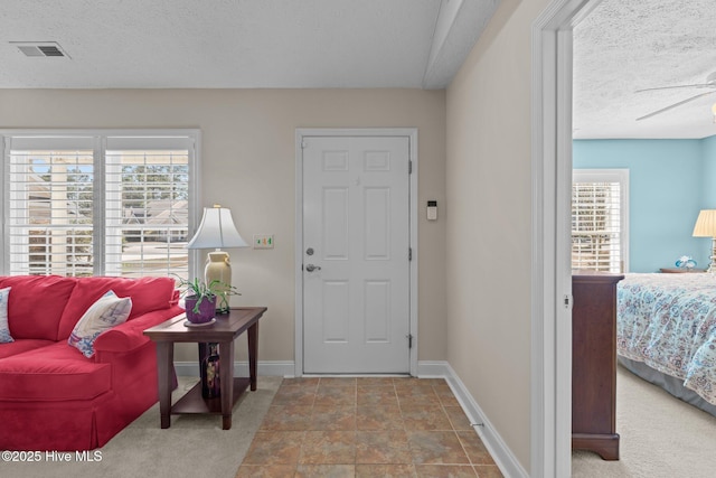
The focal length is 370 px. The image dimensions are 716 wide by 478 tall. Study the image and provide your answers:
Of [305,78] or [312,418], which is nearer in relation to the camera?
[312,418]

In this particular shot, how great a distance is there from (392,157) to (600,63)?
171 centimetres

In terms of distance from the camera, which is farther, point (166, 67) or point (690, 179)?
point (690, 179)

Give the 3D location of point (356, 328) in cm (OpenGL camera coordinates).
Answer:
(-1, -78, -326)

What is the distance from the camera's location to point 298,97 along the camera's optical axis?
3.25 metres

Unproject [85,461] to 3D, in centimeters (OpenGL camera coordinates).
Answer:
(-148, -121, -203)

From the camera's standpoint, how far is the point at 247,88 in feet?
10.6

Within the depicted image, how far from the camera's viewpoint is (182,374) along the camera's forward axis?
10.6 feet

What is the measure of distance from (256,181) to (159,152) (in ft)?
2.80

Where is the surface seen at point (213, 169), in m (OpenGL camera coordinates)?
(-1.25, 0.60, -3.23)

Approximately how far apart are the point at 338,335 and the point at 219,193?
5.26 feet

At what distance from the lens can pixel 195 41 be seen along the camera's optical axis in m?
2.63

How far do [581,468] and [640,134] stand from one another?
4.43m

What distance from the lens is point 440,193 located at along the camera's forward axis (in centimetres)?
324

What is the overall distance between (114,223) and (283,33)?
6.95 ft

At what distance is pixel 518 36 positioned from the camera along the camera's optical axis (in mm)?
1812

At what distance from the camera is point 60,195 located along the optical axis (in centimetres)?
320

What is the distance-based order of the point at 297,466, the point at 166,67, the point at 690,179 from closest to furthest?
the point at 297,466 < the point at 166,67 < the point at 690,179

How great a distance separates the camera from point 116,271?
3.21m

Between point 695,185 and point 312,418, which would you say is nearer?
point 312,418

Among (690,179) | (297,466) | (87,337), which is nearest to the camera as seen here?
(297,466)

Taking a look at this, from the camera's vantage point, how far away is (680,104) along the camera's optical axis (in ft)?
11.7

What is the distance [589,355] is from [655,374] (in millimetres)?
1517
